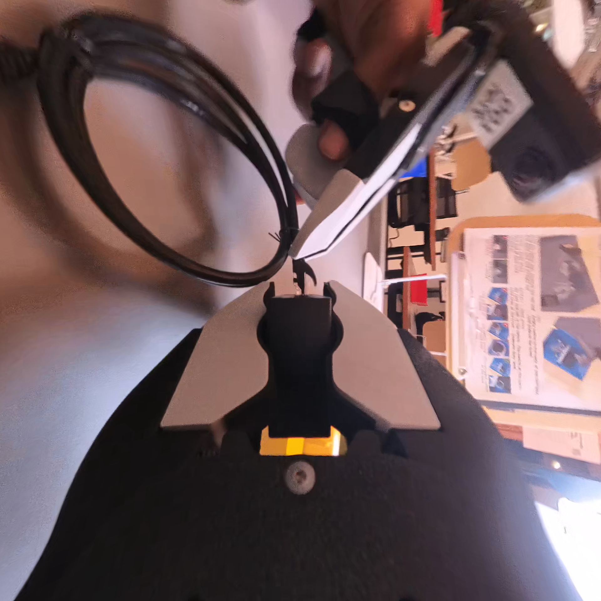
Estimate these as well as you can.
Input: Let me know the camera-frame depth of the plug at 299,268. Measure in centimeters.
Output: 15.6cm or so.
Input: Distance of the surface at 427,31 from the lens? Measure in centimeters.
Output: That's 12.6cm.
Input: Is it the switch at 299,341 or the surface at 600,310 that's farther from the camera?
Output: The surface at 600,310 is more distant.
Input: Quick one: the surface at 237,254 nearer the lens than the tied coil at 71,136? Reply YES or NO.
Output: NO
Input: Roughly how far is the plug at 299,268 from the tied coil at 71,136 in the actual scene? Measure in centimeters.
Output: About 11.0cm apart.
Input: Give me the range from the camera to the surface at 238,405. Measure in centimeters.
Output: 6.7cm, roughly.
